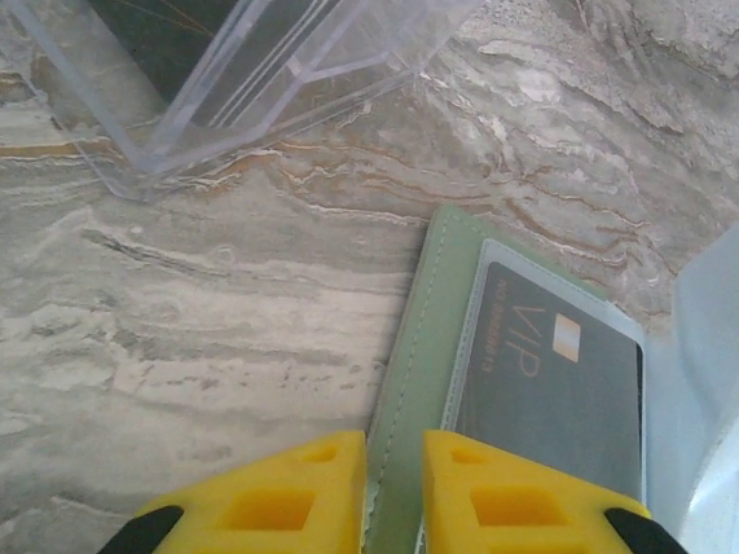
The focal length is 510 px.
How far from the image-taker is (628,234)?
17.6cm

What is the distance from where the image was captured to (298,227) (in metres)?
0.12

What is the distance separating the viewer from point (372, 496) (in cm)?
9.7

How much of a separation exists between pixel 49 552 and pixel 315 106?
9.9 cm

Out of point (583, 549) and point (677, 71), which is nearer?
point (583, 549)

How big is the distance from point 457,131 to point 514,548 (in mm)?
122

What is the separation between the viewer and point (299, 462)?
0.08 metres

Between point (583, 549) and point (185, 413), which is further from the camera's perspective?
point (185, 413)

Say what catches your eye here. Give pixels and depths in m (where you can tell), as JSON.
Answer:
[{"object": "dark credit card", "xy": [554, 383], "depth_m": 0.127}, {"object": "card holder", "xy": [412, 344], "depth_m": 0.114}, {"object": "clear plastic box", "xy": [289, 47]}]

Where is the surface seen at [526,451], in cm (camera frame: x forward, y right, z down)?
(11.6, 3.6, 4.0)

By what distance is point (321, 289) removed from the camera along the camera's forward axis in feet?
0.37

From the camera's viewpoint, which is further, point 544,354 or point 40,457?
point 544,354

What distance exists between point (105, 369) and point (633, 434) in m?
0.13

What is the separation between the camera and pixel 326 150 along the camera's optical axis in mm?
126

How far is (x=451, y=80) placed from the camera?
0.525 feet

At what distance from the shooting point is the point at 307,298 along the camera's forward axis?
0.360ft

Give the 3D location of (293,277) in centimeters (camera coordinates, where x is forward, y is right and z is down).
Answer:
(11.0, -1.6, 0.0)

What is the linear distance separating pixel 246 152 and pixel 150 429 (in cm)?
6.2
